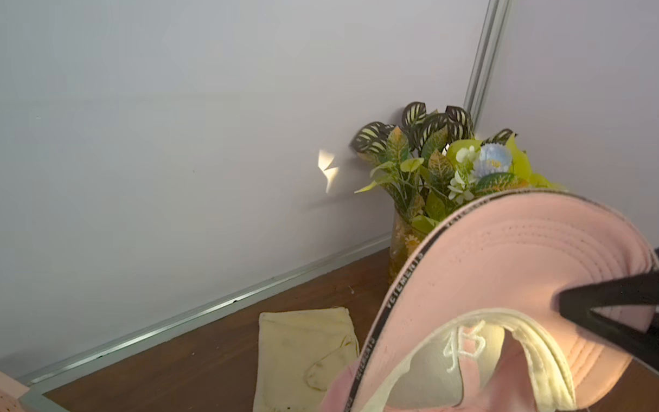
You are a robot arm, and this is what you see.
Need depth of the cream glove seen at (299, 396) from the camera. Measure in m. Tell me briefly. The camera is 0.449 meters from the cream glove seen at (299, 396).
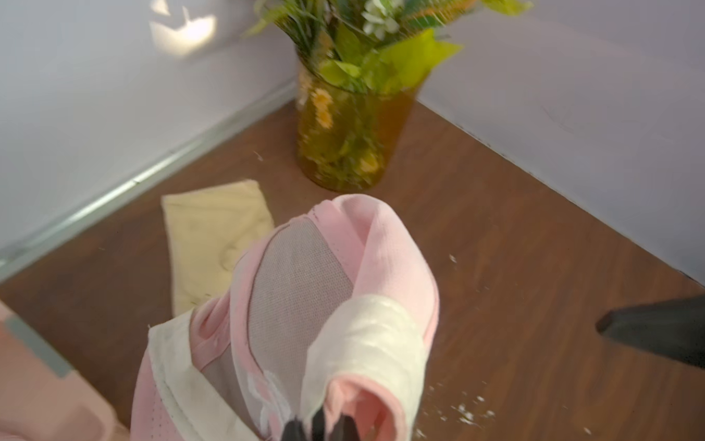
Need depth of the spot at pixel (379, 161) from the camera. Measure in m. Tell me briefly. The camera is 0.507 meters from the spot at pixel (379, 161).
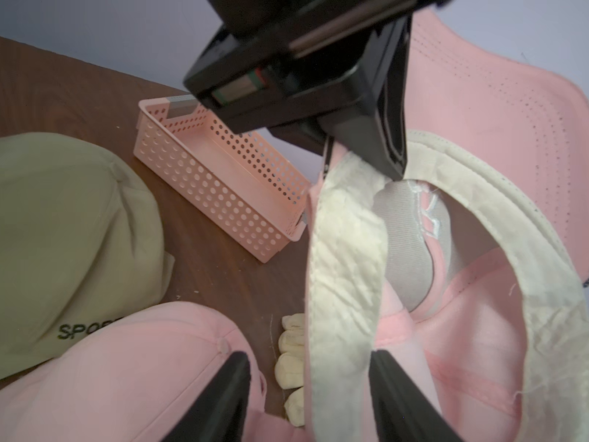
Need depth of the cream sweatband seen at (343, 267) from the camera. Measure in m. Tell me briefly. The camera is 0.093 meters from the cream sweatband seen at (343, 267).
